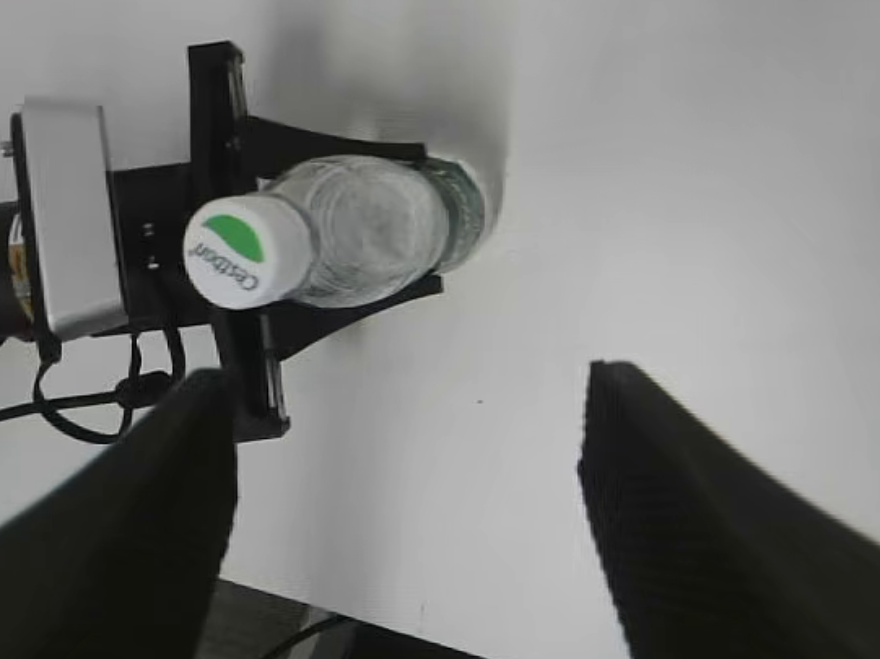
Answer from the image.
Q: How far should the hand move laterally to line up with the cap at (x=241, y=251)?
[A] right: 4.4 cm [B] left: 4.4 cm
A: [B] left: 4.4 cm
Q: how far in front of the tool tip is the cap at (x=241, y=251), along the approach
[A] 10.0 cm [B] 4.9 cm
A: [A] 10.0 cm
